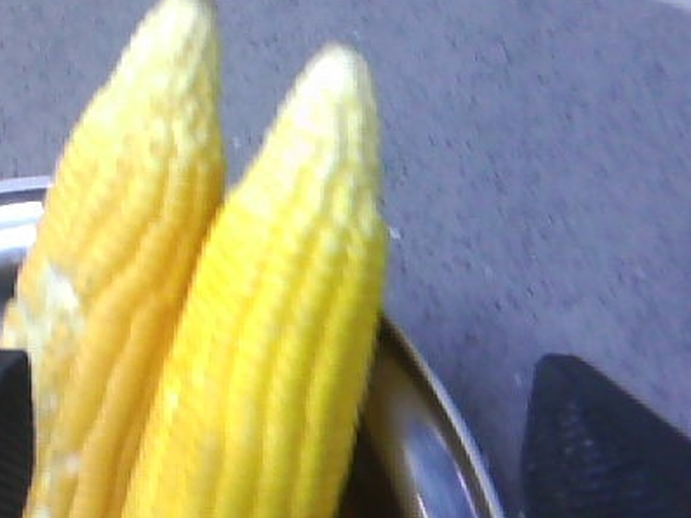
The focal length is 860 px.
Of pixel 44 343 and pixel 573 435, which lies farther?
pixel 44 343

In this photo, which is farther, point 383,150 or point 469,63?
point 469,63

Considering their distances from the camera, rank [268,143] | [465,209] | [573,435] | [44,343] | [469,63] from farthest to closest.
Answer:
[469,63] > [465,209] > [44,343] > [268,143] > [573,435]

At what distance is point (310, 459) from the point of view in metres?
0.190

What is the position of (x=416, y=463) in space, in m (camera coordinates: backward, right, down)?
(-0.205, 0.016, 0.047)

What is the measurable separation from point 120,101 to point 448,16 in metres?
0.315

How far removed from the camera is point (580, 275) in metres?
0.381

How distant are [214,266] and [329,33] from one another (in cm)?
31.4

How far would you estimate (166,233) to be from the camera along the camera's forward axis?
20.1 cm

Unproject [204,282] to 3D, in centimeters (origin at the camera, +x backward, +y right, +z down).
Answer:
(-19.1, -3.1, 0.5)

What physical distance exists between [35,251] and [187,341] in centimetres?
4.7

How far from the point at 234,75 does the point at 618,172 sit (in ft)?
0.660

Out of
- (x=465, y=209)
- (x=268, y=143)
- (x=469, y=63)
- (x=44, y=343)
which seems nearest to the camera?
(x=268, y=143)

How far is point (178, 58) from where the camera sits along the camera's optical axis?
0.197 meters

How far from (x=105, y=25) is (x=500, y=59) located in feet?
0.739

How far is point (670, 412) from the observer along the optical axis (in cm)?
34.6

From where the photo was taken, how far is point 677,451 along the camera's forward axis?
0.318 ft

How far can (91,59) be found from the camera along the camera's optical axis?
47.4cm

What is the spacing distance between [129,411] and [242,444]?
41mm

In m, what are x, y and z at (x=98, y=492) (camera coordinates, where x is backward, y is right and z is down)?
(-0.218, -0.062, 0.058)

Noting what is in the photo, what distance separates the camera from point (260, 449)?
187 mm

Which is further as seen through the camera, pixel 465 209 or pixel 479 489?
pixel 465 209

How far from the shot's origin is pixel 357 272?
0.183 m
